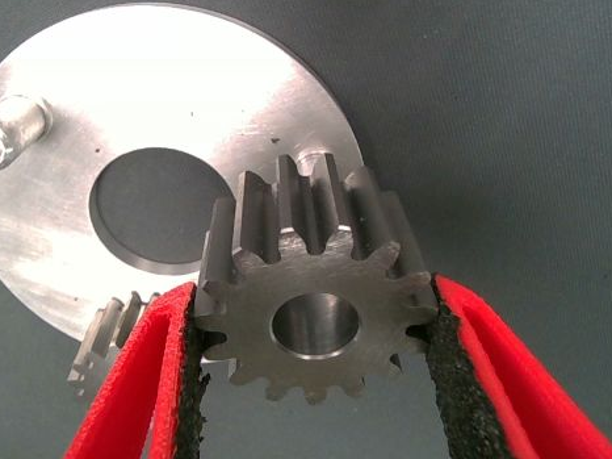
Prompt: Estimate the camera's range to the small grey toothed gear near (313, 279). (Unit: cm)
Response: 8.1

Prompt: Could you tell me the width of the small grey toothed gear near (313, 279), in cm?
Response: 3.9

